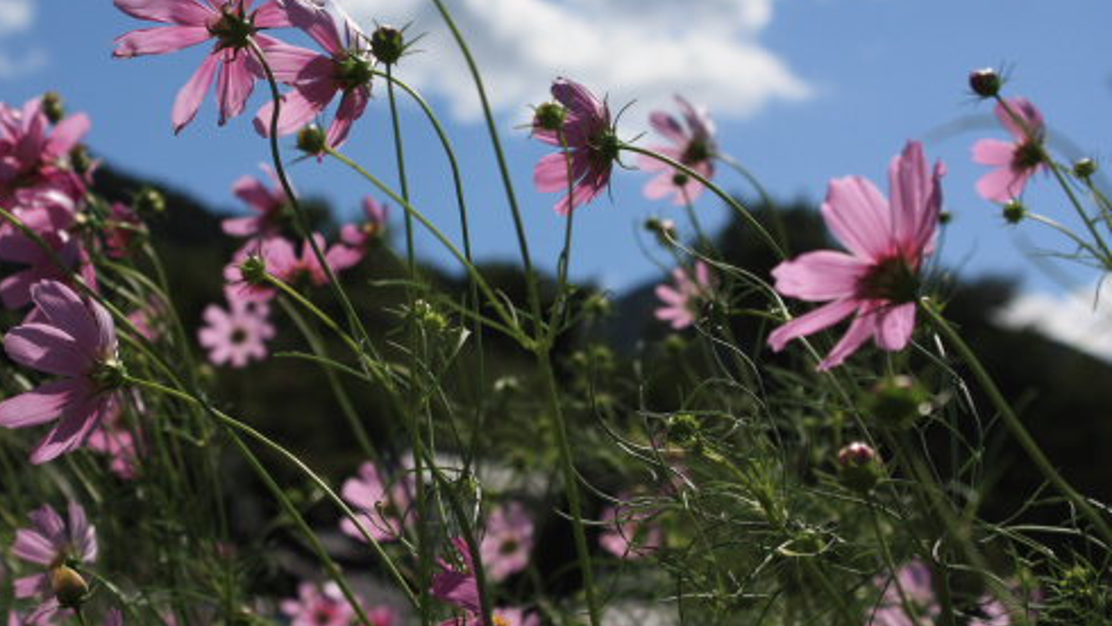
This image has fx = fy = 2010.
Tell me the distance between the camera and the pink cosmos flower near column 868, row 259.
1. 120.3cm
2. 28.2cm
3. 13.7cm
4. 58.3cm

4

Range to the point at column 908, row 221?
1. 29.3cm
2. 14.9cm
3. 57.4cm

3

Not the pixel distance, the real one: how far is the point at column 339, row 82 from the pink cosmos flower near column 868, row 259?
1. 18.9cm
2. 13.5cm

1

distance camera the point at column 41, row 348
1. 122.6cm
2. 465.7cm
3. 239.0cm
4. 62.9cm

4

